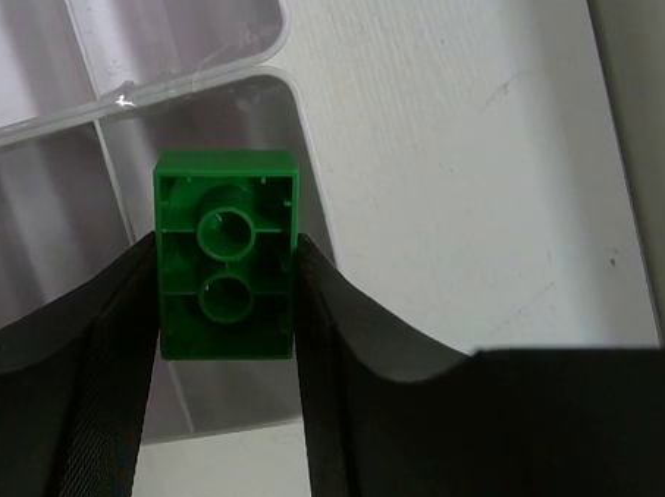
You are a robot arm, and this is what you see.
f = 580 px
the containers observed depth (metres) ... 0.154
the green lego measured width (metres) ... 0.030
true length of the green lego (metres) ... 0.048
